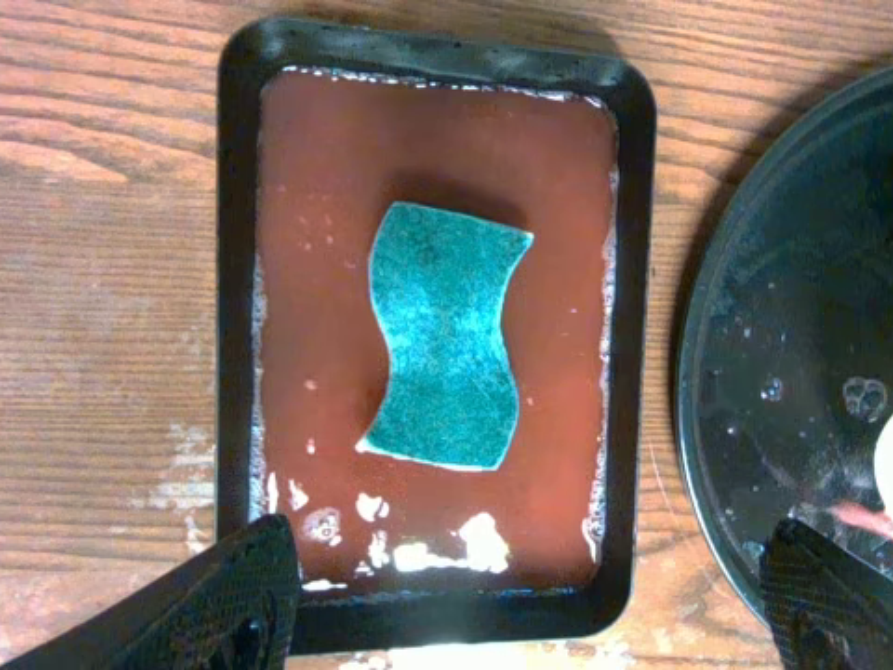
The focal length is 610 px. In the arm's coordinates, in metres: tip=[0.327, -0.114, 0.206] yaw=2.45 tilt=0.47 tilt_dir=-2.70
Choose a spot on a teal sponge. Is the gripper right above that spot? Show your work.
Teal sponge: at (447, 335)
Spot straight below the gripper: (442, 388)
Gap right in the picture ≈ 0.002 m
Gap up in the picture ≈ 0.025 m
Picture right, in the arm's axes = (cos(yaw), sin(yaw)) = (cos(2.45), sin(2.45)) = (-0.770, 0.638)
Picture up, in the arm's axes = (-sin(yaw), cos(yaw)) = (-0.638, -0.770)
Move = gap right × picture right + gap up × picture up = 0.002 × (-0.770, 0.638) + 0.025 × (-0.638, -0.770) = (-0.017, -0.018) m
Goal = tip + move = (0.327, -0.114) + (-0.017, -0.018) = (0.310, -0.132) m
Length of the move = √((-0.017)² + (-0.018)²) = 0.025 m
Lined up (within 0.02 m)? 0.025 ≥ 0.02, so no
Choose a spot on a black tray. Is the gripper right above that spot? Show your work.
Black tray: at (806, 335)
Spot straight below the gripper: (442, 388)
Gap right in the picture ≈ 0.199 m
Gap up in the picture ≈ 0.027 m
Picture right, in the arm's axes = (cos(yaw), sin(yaw)) = (cos(2.45), sin(2.45)) = (-0.770, 0.638)
Picture up, in the arm's axes = (-sin(yaw), cos(yaw)) = (-0.638, -0.770)
Move = gap right × picture right + gap up × picture up = 0.199 × (-0.770, 0.638) + 0.027 × (-0.638, -0.770) = (-0.170, 0.106) m
Goal = tip + move = (0.327, -0.114) + (-0.170, 0.106) = (0.157, -0.008) m
Length of the move = √((-0.170)² + 0.106²) = 0.200 m
Lined up (within 0.02 m)? 0.200 ≥ 0.02, so no
